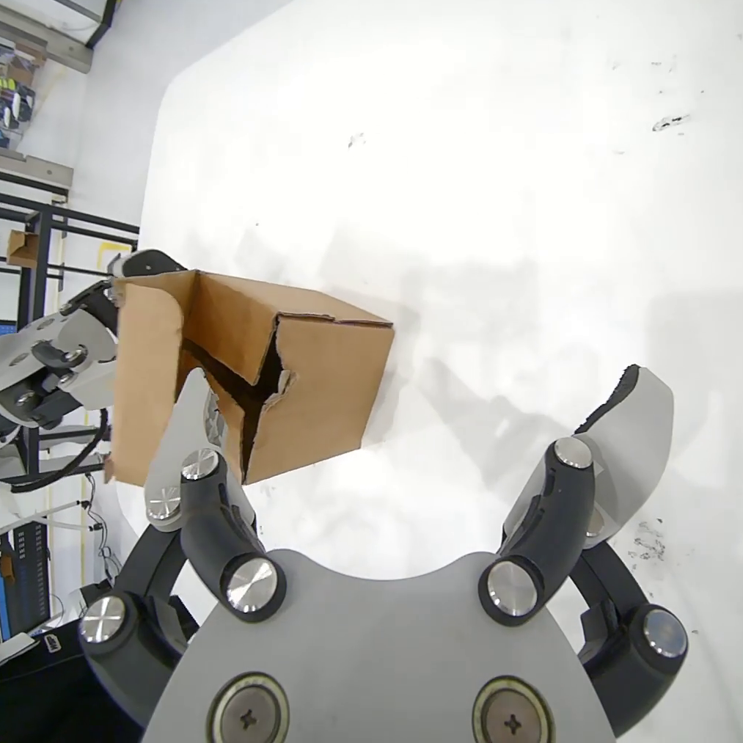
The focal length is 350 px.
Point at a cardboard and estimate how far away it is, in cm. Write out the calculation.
Location: (293, 364)
Opposite edges: (116, 376), (378, 385)
Span in the image = √((378 - 116)² + (385 - 376)²) = 262 px
True span ≈ 12.3 cm
Depth = focal length × true span / span in the image = 350 × 12.3 / 262 = 16.4 cm
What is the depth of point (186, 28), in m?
1.976
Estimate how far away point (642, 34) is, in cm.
12.7
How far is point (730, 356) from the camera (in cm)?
11.5
